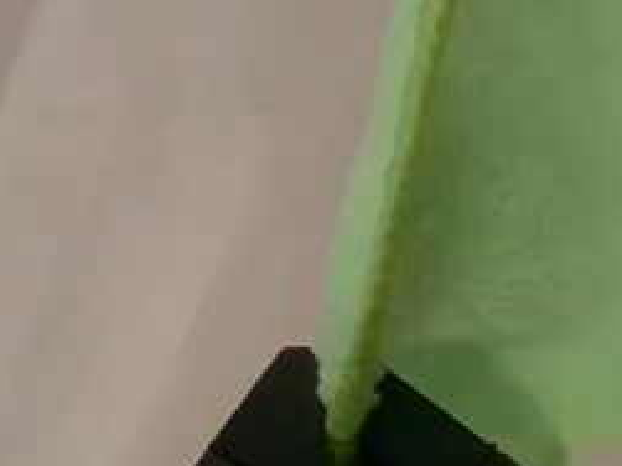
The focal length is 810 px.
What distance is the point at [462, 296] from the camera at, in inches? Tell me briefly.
Roughly 8.2 inches from the viewpoint.
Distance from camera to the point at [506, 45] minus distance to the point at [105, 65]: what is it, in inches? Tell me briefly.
-1.6 inches, approximately.
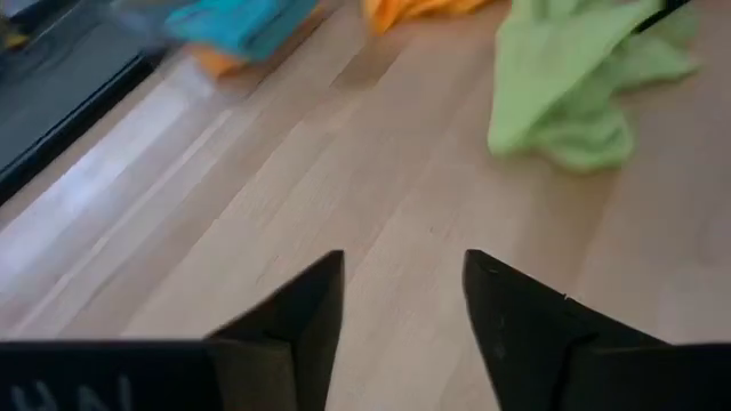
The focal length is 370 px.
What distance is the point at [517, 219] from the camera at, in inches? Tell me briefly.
Roughly 11.0 inches from the viewpoint.
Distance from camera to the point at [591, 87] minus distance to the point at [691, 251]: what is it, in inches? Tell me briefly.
2.3 inches, approximately.
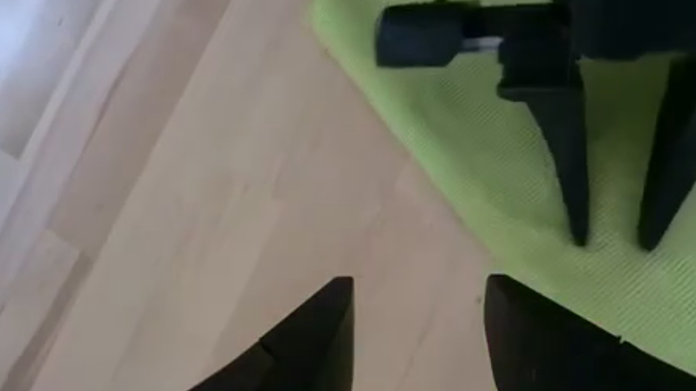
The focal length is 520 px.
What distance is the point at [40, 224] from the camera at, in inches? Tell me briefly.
Roughly 12.8 inches from the viewpoint.
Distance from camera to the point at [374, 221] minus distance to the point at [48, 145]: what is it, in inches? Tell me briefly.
-3.4 inches, approximately.
